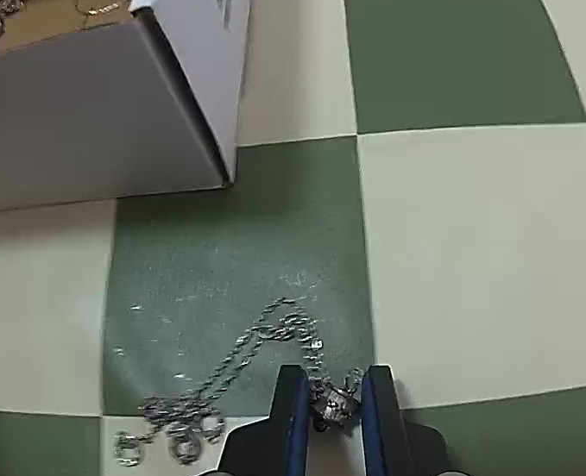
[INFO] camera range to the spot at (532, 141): 15.0 cm
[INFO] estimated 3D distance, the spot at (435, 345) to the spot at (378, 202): 4.4 cm
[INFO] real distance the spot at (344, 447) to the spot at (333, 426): 0.6 cm
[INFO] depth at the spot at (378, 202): 14.9 cm
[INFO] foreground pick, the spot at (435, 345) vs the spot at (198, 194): the spot at (435, 345)
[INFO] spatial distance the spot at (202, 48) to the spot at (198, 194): 4.9 cm
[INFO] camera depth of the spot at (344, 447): 12.4 cm
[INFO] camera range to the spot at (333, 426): 12.7 cm
